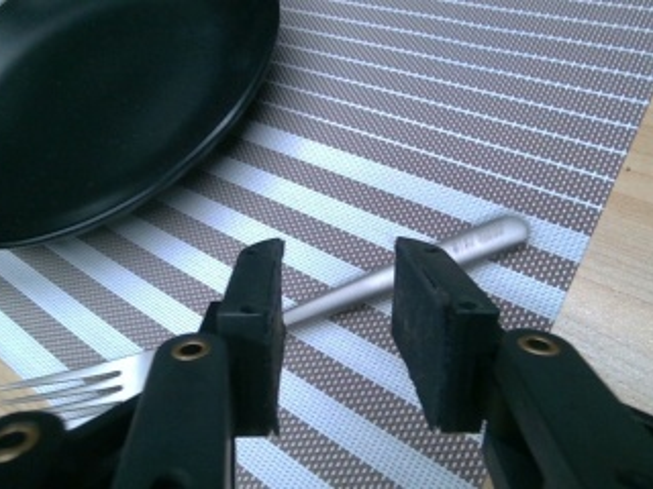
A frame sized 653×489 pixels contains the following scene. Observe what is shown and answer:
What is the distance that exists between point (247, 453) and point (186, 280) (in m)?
0.072

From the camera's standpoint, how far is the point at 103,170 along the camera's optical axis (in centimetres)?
20.9

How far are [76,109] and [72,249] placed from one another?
0.281ft

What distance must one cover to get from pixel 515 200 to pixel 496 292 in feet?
0.124

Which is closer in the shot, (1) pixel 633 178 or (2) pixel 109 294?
(1) pixel 633 178

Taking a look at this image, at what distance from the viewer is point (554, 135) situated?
178 mm

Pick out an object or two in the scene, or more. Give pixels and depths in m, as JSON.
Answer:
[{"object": "silver fork", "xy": [472, 241], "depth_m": 0.158}, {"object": "striped placemat", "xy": [484, 100], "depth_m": 0.193}, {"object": "black plate", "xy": [76, 113], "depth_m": 0.234}]

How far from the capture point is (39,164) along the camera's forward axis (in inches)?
8.66

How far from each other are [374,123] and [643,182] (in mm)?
103

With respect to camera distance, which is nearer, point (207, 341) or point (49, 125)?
point (207, 341)

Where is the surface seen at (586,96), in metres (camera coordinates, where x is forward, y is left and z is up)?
(0.184, -0.105, 0.060)

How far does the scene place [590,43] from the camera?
19.6 cm

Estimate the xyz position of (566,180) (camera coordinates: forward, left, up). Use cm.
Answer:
(16.9, -8.9, 2.4)

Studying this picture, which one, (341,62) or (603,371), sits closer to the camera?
(603,371)

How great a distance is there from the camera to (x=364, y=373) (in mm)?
151

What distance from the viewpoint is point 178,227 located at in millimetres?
194

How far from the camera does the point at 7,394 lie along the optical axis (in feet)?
0.569

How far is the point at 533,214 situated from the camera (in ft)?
0.541
